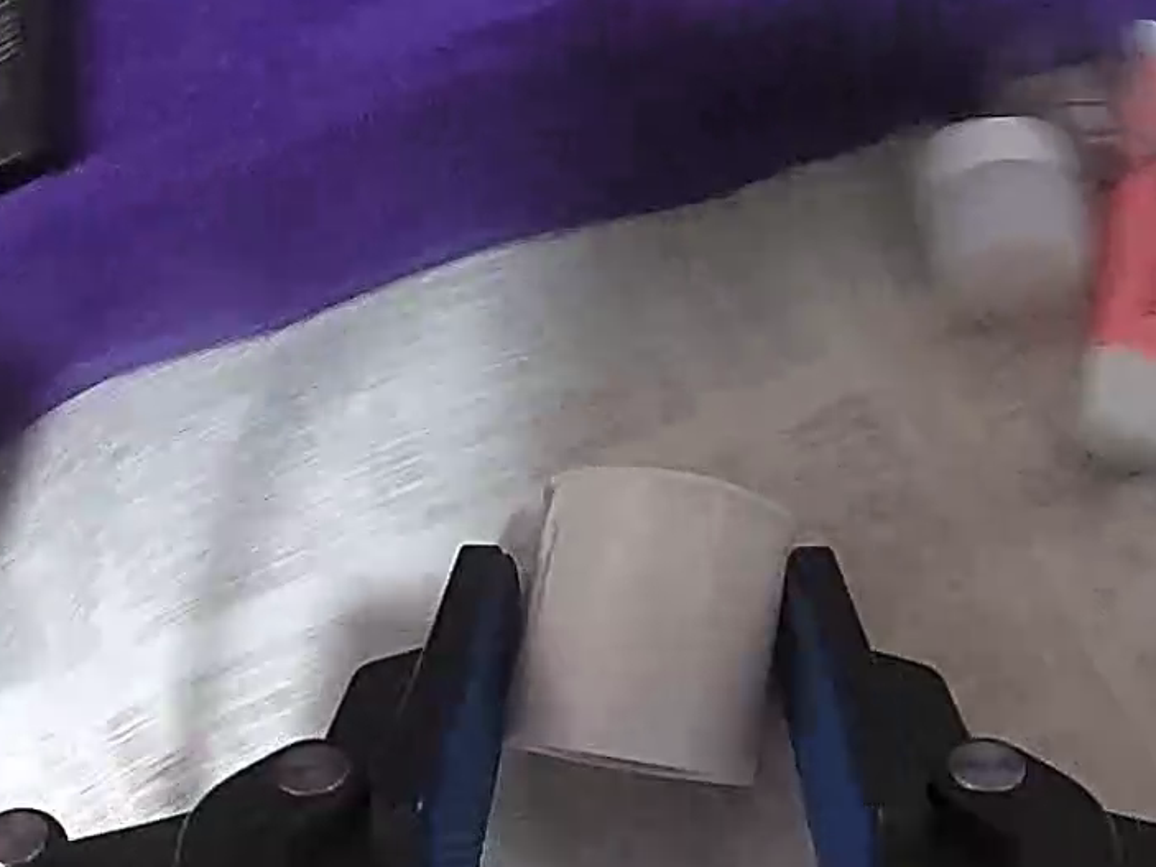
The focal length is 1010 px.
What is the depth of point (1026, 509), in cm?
13.3
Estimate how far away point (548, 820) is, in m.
0.11
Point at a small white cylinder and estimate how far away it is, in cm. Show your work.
Location: (663, 570)
Endpoints: (628, 769), (676, 472)
Size in the image = √((676 − 628)² + (769 − 472)²) = 301 px
Physical size ≈ 3.3 cm
Distance from the camera = focal length × physical size / size in the image = 1010 × 3.3 / 301 = 11.1 cm
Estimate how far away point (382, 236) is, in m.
0.13
